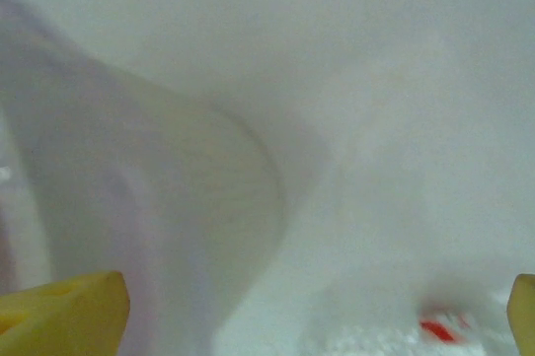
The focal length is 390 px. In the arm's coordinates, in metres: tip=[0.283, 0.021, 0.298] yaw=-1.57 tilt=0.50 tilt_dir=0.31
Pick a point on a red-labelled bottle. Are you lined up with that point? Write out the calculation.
Red-labelled bottle: at (425, 351)
Going straight down, the gripper lands at: (366, 191)
Offset right in the picture: about 0.052 m
Offset up in the picture: about -0.128 m
Picture right, in the arm's axes = (cos(yaw), sin(yaw)) = (cos(-1.57), sin(-1.57)) = (0.001, -1.000)
Picture up, in the arm's axes = (-sin(yaw), cos(yaw)) = (1.000, 0.001)
Move = offset right * picture right + offset up * picture up = 0.052 * (0.001, -1.000) + (-0.128) * (1.000, 0.001) = (-0.128, -0.052) m
Goal = tip + move = (0.283, 0.021) + (-0.128, -0.052) = (0.155, -0.031) m
Distance to move = sqrt((-0.128)^2 + (-0.052)^2) = 0.138 m
Lined up (within 0.02 m)? 0.138 >= 0.02, so no
